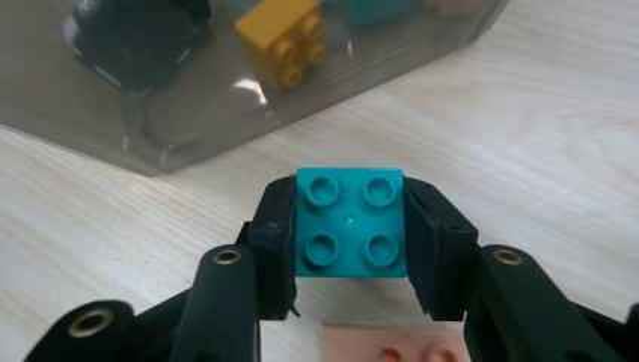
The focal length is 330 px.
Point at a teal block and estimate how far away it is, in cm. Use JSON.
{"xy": [348, 202], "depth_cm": 8.5}
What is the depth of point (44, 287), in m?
0.14
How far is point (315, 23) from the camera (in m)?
0.11
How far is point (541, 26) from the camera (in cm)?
16.0
